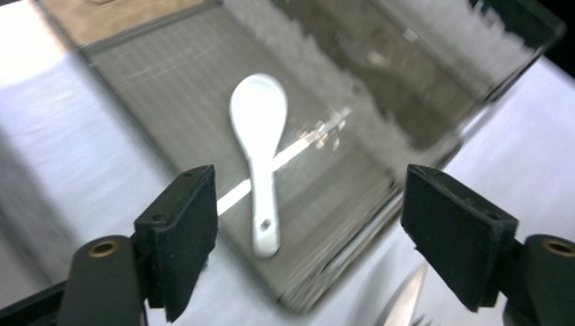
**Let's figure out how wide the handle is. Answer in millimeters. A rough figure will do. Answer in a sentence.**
The span of the handle from edge to edge is 15 millimeters.

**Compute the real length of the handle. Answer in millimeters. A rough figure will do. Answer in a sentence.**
The span of the handle along its longest direction is 69 millimeters.

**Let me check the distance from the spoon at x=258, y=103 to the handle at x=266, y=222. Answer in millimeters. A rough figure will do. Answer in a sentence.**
The distance of the spoon at x=258, y=103 from the handle at x=266, y=222 is about 91 millimeters.

